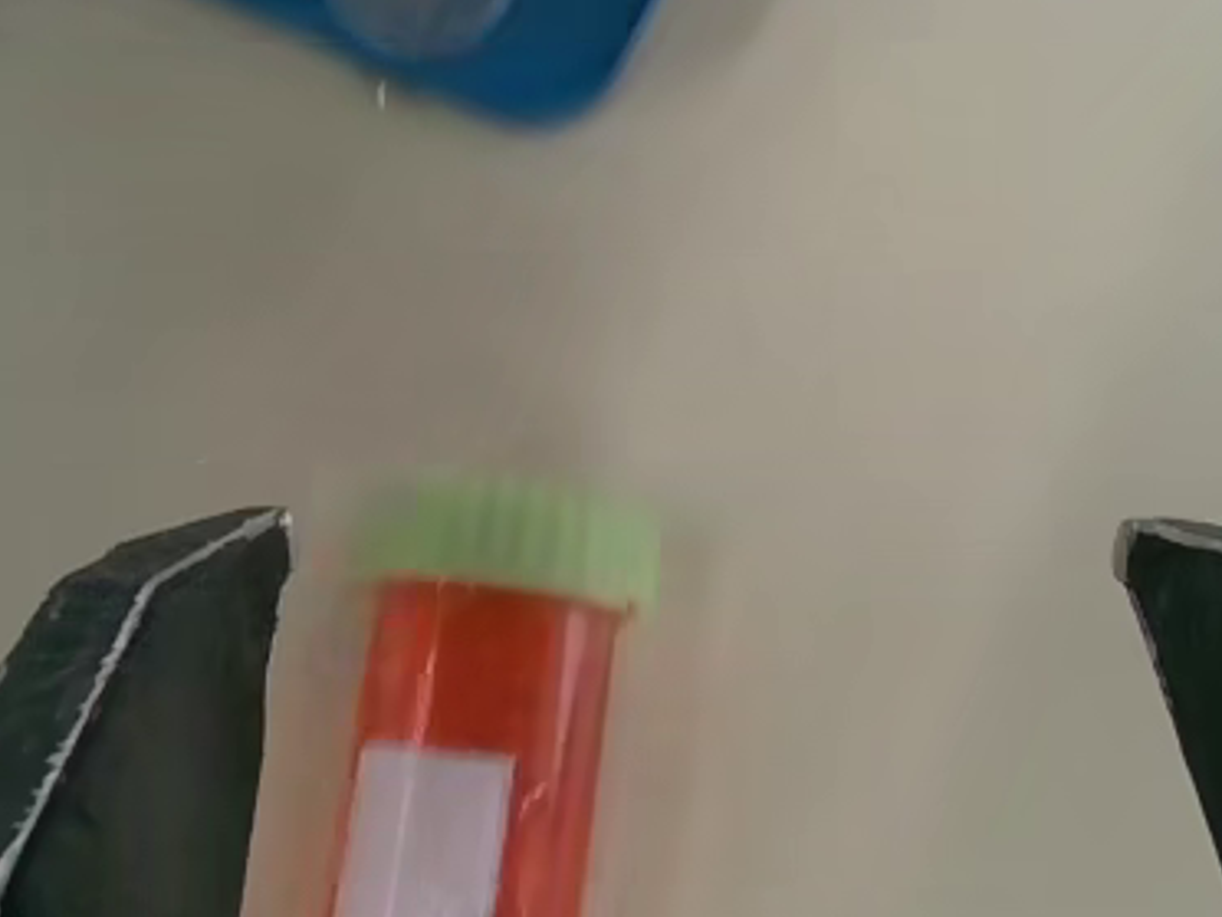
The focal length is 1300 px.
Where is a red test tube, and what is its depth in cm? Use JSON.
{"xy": [507, 583], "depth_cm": 15.7}
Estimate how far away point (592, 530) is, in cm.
16.4
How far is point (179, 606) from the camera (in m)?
0.077
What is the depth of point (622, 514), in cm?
16.8
